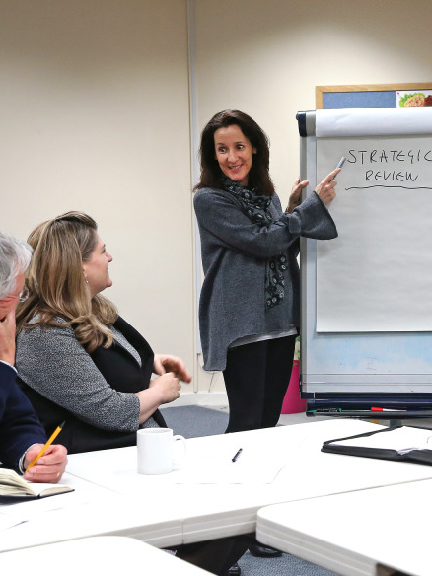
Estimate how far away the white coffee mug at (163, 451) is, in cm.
171.1
